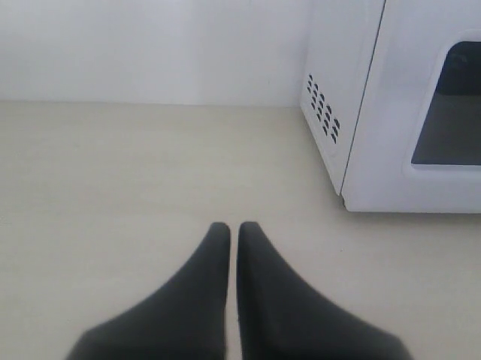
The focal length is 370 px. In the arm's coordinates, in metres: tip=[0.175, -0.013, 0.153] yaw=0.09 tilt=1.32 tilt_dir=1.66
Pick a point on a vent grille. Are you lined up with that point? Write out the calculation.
Vent grille: at (323, 112)
Spot straight below the gripper: below the image
Gap right in the image ≈ 0.112 m
Gap up in the image ≈ 0.359 m
Image right, in the arm's axes = (cos(yaw), sin(yaw)) = (cos(0.09), sin(0.09)) = (0.996, 0.090)
Image up, in the arm's axes = (-sin(yaw), cos(yaw)) = (-0.090, 0.996)
Move = gap right × image right + gap up × image up = 0.112 × (0.996, 0.090) + 0.359 × (-0.090, 0.996) = (0.079, 0.368) m
Goal = tip + move = (0.175, -0.013) + (0.079, 0.368) = (0.254, 0.355) m
Distance to move = √(0.079² + 0.368²) = 0.376 m
Lined up (within 0.02 m)? 0.376 ≥ 0.02, so no
